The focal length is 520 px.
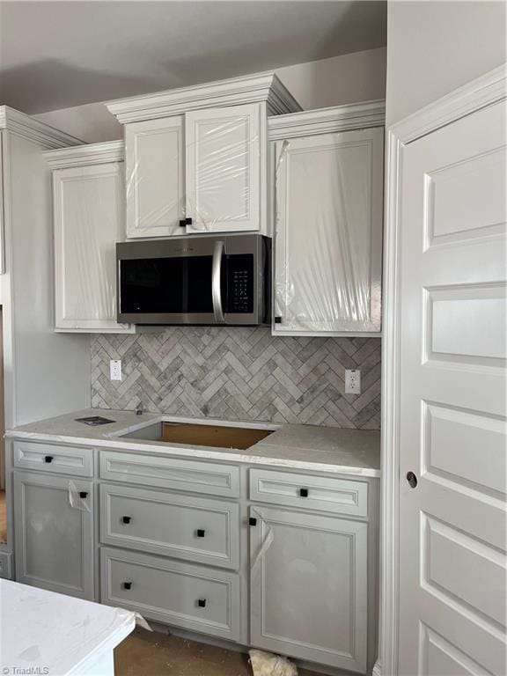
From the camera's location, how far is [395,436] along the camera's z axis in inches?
72.3

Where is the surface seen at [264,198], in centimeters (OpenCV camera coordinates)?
(5, -62, 231)

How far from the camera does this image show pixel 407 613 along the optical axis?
1791mm

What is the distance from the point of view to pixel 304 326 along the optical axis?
2324mm

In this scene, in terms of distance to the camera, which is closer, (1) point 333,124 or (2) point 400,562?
(2) point 400,562

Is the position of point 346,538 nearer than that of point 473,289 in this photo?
No

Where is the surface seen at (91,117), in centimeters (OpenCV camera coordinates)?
(-100, -136, 320)

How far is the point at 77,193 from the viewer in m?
2.80

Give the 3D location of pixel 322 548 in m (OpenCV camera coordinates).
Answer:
(0.27, 0.83, 2.03)

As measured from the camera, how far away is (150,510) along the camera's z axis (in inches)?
92.0

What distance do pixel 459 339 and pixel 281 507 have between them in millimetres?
1004

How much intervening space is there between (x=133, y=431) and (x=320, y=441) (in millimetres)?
1000

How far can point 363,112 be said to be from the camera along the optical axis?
85.9 inches

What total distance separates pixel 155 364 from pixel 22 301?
786 mm

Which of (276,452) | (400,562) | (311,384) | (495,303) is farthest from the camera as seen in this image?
(311,384)

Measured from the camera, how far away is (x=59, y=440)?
8.26ft

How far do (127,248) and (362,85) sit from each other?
4.62 ft

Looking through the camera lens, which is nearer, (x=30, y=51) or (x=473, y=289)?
(x=473, y=289)

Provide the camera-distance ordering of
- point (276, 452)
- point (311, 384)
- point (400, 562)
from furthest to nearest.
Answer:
point (311, 384) → point (276, 452) → point (400, 562)

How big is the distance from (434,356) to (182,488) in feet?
4.03

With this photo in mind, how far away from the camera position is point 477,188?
58.2 inches

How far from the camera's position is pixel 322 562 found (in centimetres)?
203

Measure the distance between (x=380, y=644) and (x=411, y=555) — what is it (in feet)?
1.33
